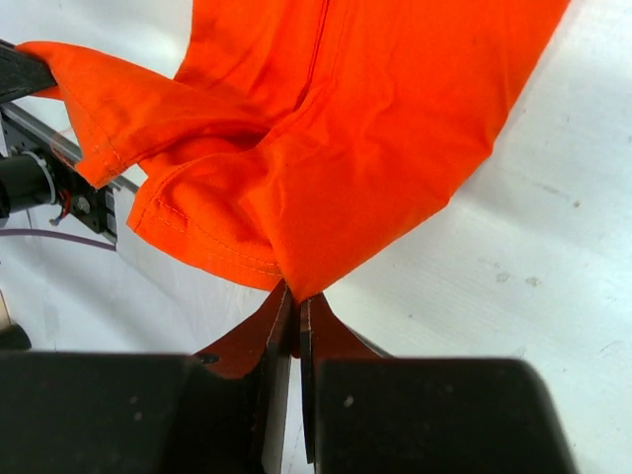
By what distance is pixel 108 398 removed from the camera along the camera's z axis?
0.101 ft

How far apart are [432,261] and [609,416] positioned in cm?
13.1

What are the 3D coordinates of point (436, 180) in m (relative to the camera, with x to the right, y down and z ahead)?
(0.061, -0.032, 0.197)

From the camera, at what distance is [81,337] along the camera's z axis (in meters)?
0.673

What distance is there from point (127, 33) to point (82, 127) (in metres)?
0.179

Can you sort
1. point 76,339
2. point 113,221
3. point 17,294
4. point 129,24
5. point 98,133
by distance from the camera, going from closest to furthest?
1. point 98,133
2. point 129,24
3. point 113,221
4. point 76,339
5. point 17,294

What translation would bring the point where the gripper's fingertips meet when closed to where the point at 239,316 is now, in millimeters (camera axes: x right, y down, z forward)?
(-68, 54, 223)

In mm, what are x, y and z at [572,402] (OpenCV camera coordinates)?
(152, 95, 227)

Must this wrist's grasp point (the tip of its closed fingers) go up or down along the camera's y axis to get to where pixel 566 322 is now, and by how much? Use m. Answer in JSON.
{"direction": "down", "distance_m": 0.027}

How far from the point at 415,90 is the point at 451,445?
0.200 metres

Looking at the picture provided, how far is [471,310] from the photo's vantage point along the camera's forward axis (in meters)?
0.240

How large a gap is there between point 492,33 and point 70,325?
29.99 inches

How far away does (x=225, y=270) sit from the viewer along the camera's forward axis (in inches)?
6.10

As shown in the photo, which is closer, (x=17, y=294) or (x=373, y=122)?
(x=373, y=122)

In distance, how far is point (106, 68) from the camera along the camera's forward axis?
18.9cm

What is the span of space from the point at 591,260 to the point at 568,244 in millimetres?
13

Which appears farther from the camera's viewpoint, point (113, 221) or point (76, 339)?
point (76, 339)

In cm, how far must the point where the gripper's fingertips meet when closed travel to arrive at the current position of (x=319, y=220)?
2.6

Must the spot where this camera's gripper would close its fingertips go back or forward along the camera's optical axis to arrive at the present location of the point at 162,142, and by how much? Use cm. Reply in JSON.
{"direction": "forward", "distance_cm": 3.2}

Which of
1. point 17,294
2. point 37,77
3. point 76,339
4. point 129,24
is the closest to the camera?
point 37,77

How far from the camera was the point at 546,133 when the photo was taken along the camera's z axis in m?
0.184

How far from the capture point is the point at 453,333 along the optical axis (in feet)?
0.831

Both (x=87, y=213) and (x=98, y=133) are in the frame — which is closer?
(x=98, y=133)

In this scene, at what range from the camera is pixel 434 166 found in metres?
0.197

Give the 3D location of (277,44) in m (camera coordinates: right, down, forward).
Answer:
(-0.023, -0.120, 0.233)

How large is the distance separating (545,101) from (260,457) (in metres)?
0.193

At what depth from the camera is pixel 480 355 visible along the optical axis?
249 mm
